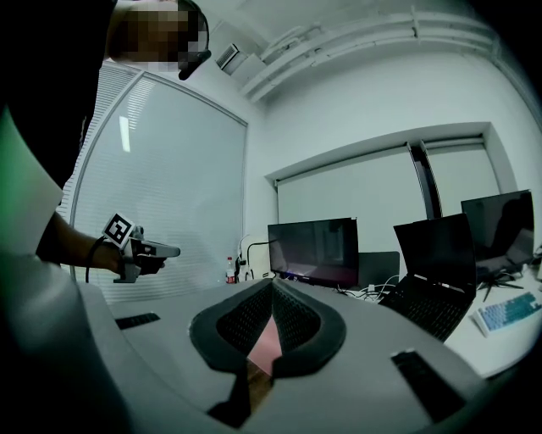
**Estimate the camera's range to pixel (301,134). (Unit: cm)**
approx. 111.3 cm

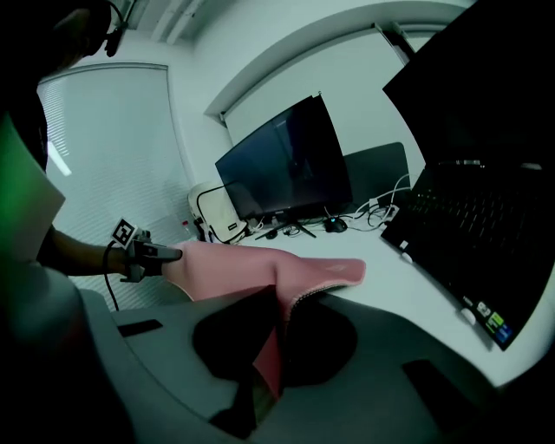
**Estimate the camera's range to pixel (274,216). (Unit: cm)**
approx. 79.4 cm

